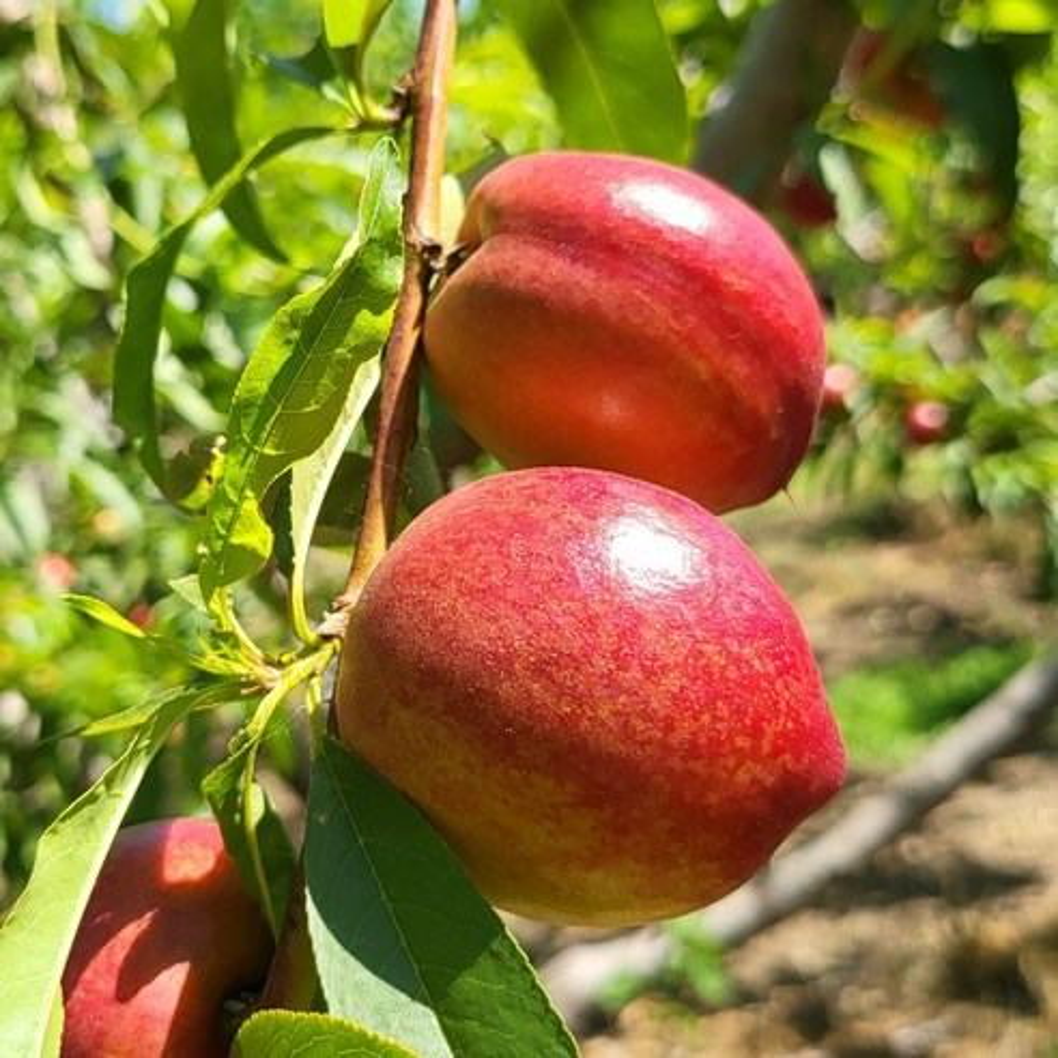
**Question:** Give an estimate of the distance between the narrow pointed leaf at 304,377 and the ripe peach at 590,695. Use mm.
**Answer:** 64 mm

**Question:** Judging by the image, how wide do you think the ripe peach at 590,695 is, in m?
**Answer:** 0.069 m

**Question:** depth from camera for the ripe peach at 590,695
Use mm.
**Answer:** 300 mm

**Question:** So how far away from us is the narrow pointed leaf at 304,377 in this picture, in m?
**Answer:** 0.318 m

